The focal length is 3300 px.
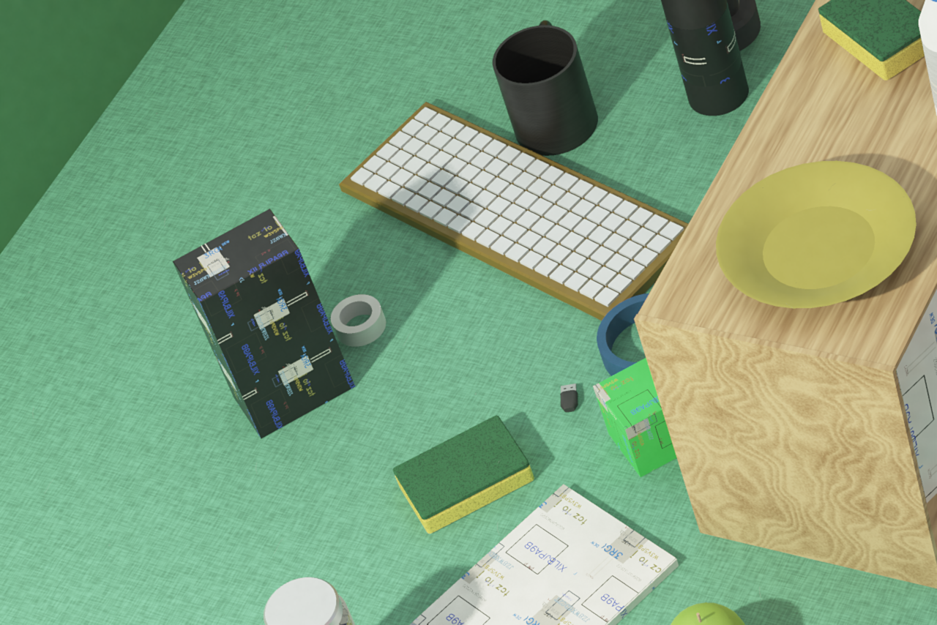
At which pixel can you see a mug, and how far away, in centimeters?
(545, 89), 314.3 centimeters

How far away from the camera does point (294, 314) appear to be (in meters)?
2.970

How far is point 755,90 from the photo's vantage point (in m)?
3.198

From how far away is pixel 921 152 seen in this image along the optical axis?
269.4 cm

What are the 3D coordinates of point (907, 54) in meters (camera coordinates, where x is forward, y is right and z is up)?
(2.754, 0.367, 0.216)

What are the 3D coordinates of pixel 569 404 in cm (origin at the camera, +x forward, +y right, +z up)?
(296.9, 9.1, -8.3)

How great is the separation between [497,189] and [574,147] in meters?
0.093

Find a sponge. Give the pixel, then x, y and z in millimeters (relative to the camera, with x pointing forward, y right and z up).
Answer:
(463, 474), at (2919, -4, -144)

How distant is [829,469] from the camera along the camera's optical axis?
2681 mm

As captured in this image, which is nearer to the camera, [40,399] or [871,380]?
[871,380]

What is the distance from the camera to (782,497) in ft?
8.999

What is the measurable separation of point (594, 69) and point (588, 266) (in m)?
0.287

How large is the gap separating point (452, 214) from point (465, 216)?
0.014 metres

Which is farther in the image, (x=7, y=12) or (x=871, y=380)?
(x=7, y=12)

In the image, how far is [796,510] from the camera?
2.748 m

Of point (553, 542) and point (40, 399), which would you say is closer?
point (553, 542)

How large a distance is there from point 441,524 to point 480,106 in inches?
21.19

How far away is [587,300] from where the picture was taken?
9.984ft

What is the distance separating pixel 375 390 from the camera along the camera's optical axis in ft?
10.010
